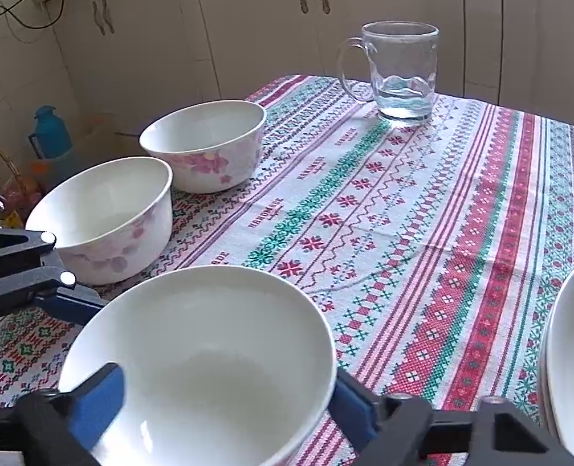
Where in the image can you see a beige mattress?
I can't spot any beige mattress.
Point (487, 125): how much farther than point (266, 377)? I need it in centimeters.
Taking point (266, 377) as the reference, point (487, 125) is farther away by 25.0 centimeters.
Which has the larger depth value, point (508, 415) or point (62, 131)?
As for point (508, 415) and point (62, 131), the farther away is point (62, 131).
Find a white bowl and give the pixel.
(194, 374)
